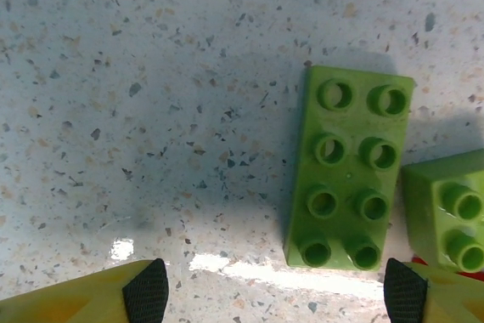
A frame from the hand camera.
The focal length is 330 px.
Prompt: Which way, right or left in the image, would the square lime brick seen at (471, 212) be shoved if the long lime brick seen at (348, 178) were pushed straight into it?
Response: Right.

Prompt: To switch this shot from landscape to portrait, suppose you rotate it a quarter turn to the left, counterclockwise. Would the square lime brick seen at (471, 212) then sit above or below the long lime brick seen at (348, 178)?
Response: Above.

